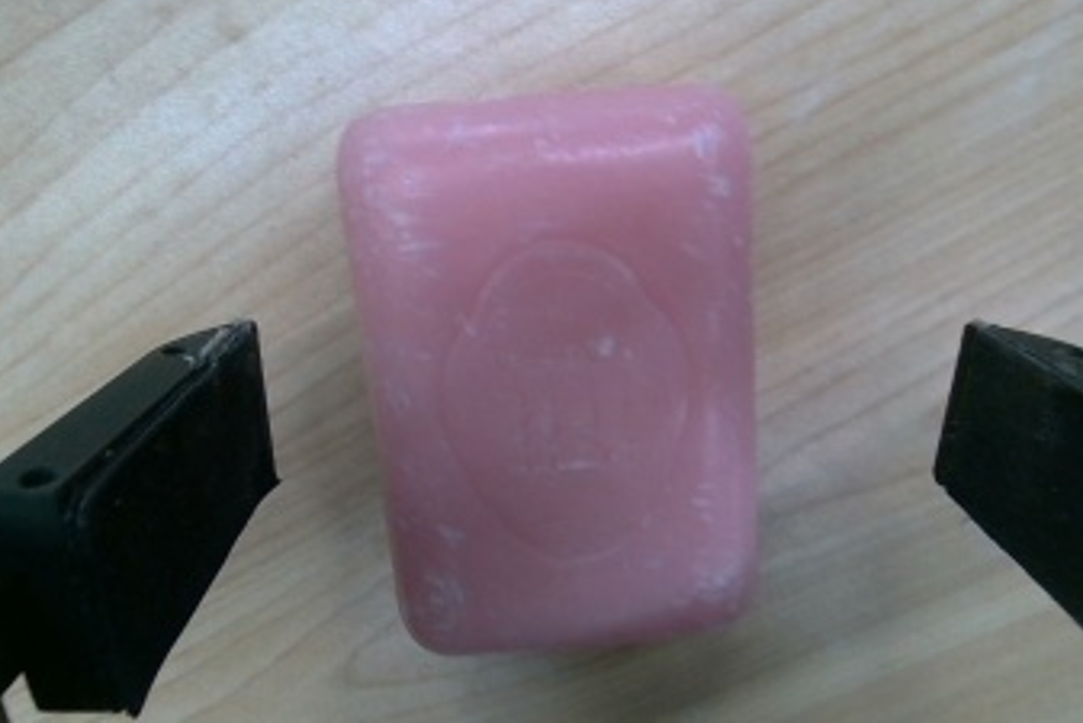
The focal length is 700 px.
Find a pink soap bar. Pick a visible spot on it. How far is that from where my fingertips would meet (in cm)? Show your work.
Where the fingertips would meet: at (590, 384), depth ~ 11.4 cm
Pink soap bar: at (547, 213), depth ~ 8.4 cm
Forward = object depth - fingertip depth = 8.4 - 11.4 = -3.0 cm
Right of the fingertips ~ -0.7 cm
Down from the fingertips ~ -2.2 cm
Straight-line distance = sqrt(forward**2 + right**2 + down**2) = sqrt((-3.0)**2 + (-0.7)**2 + (-2.2)**2) = 3.8 cm
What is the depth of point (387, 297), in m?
0.086
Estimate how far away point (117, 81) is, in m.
0.107
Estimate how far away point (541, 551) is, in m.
0.094
